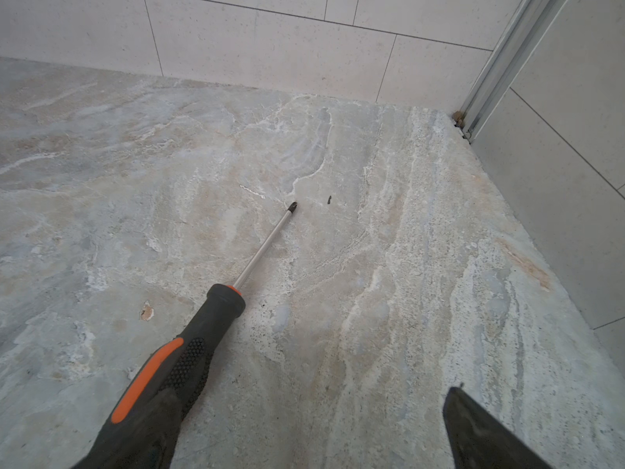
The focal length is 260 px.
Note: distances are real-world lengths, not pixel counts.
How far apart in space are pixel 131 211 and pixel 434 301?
0.827ft

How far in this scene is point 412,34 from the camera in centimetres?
35.1

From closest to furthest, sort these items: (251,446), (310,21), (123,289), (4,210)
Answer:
(251,446) < (123,289) < (4,210) < (310,21)

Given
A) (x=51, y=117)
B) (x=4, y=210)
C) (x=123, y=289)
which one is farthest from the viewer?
(x=51, y=117)

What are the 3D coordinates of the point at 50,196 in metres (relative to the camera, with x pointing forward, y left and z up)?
(0.217, 0.214, 0.029)

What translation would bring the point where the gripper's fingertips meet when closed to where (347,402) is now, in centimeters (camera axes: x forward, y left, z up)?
(5.9, -1.4, -3.9)

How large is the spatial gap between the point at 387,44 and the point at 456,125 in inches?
6.53

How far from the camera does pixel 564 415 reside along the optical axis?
6.42 inches

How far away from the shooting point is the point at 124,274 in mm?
183

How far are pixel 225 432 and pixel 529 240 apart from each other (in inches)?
11.99

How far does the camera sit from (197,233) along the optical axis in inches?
8.32

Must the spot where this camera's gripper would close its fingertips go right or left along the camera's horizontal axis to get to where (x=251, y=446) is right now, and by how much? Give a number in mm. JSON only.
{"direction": "left", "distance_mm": 38}

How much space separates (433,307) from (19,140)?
39.5 centimetres

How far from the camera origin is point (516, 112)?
350 mm

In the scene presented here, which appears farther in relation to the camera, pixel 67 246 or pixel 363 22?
pixel 363 22

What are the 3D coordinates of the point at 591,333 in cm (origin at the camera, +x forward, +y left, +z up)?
(20.4, -22.2, -7.3)

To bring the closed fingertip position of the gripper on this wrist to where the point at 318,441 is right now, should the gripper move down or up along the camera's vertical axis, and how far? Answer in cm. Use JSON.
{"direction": "down", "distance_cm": 5.1}

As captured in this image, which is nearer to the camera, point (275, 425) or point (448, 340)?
point (275, 425)

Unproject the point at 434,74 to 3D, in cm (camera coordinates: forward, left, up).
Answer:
(38.7, -17.8, 21.7)

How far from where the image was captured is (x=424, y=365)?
0.560ft

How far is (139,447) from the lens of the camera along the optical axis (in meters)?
0.080

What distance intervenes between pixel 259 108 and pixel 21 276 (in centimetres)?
27.5

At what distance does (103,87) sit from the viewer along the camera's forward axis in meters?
0.331

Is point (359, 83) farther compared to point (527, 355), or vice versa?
point (359, 83)

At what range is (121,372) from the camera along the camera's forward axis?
14.8 centimetres

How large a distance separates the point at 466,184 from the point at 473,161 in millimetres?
57

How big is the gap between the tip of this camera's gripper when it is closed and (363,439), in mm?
75
